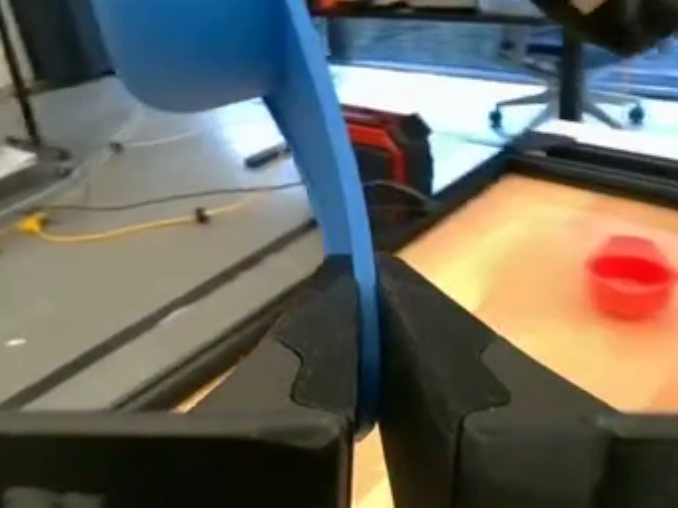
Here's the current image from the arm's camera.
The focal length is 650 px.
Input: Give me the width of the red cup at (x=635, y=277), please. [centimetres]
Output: That'd be about 6 cm.
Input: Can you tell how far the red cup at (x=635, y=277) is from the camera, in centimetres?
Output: Depth: 49 cm.
